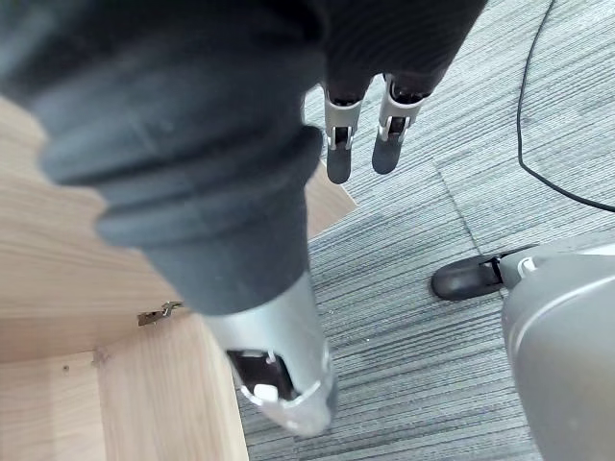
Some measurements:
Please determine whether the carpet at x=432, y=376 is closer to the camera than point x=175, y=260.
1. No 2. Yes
1. No

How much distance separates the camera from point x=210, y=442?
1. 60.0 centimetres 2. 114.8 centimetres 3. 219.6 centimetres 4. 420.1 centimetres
1. 60.0 centimetres

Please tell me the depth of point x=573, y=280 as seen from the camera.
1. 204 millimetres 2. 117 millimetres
2. 117 millimetres

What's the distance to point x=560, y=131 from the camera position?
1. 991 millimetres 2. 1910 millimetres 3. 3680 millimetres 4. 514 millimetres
4. 514 millimetres

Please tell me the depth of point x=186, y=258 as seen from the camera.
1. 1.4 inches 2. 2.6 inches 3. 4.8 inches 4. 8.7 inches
2. 2.6 inches

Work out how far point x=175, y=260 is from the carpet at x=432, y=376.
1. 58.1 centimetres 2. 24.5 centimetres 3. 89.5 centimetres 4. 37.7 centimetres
1. 58.1 centimetres

